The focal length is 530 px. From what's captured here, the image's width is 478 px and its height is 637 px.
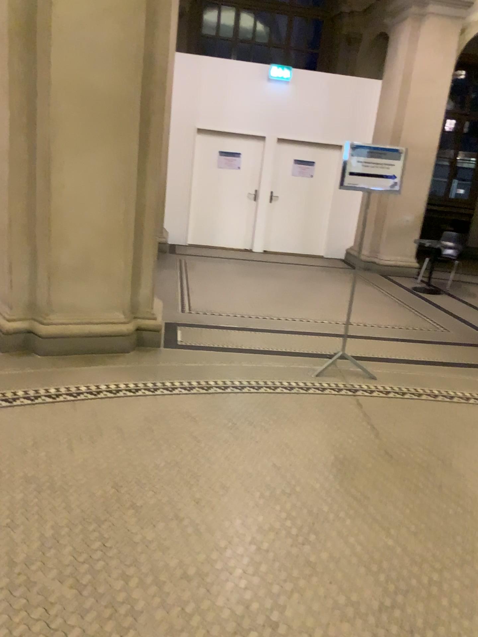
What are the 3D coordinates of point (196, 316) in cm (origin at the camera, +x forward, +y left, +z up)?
(497, 39, -4)

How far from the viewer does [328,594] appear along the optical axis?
6.45 feet

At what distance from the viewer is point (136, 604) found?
1.82 meters

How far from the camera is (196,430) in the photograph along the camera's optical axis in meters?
3.05

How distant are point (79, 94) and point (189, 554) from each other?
2.96m

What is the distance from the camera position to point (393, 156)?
12.6 ft

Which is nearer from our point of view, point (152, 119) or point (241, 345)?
point (152, 119)

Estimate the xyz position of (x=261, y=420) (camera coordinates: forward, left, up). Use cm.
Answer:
(326, -14, -68)

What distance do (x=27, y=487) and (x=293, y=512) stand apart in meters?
1.21

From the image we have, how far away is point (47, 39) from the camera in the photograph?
3418mm

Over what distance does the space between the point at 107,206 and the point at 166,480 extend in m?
2.14

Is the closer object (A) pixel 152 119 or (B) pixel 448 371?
(A) pixel 152 119

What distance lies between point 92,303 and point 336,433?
2.05 m

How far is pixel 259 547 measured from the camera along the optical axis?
2.17 metres

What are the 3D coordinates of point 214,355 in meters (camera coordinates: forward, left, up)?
(4.26, 0.19, -0.36)

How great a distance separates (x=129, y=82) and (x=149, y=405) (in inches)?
87.1

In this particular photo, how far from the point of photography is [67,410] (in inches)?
122

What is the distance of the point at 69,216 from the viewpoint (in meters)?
3.74

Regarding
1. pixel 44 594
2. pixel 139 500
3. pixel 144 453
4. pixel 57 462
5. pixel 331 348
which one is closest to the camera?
pixel 44 594

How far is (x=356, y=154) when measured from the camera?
12.6 feet

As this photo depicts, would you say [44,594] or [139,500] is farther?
[139,500]

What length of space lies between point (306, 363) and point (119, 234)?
1.80 m

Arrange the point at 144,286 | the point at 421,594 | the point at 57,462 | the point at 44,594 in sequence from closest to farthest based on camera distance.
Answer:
the point at 44,594 < the point at 421,594 < the point at 57,462 < the point at 144,286
